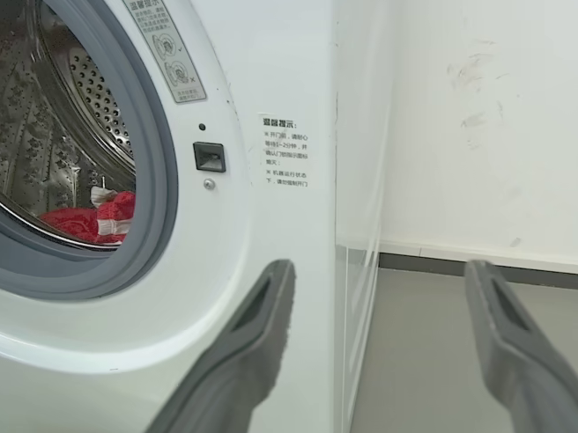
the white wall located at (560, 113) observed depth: 29.8 inches.
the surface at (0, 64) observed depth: 27.7 inches.
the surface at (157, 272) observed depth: 16.7 inches.
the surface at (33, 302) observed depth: 19.4 inches.
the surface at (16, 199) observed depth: 27.1 inches.
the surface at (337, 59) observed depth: 10.7 inches.
